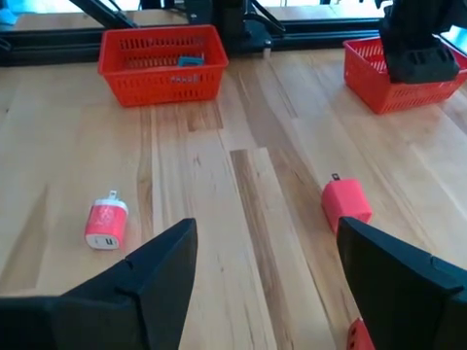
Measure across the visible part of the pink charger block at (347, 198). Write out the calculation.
Physical size ≈ 4.0 cm
Opposite edges: (323, 208), (363, 193)
Size in the image = √((363 − 323)² + (208 − 193)²) = 43 px
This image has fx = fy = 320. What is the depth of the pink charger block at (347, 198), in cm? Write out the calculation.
Depth = focal length × physical size / size in the image = 320 × 4.0 / 43 = 29.8 cm
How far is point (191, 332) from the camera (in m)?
0.240
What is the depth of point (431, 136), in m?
0.407
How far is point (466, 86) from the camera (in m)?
0.489
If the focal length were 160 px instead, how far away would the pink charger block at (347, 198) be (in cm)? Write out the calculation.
Depth = focal length × physical size / size in the image = 160 × 4.0 / 43 = 14.9 cm
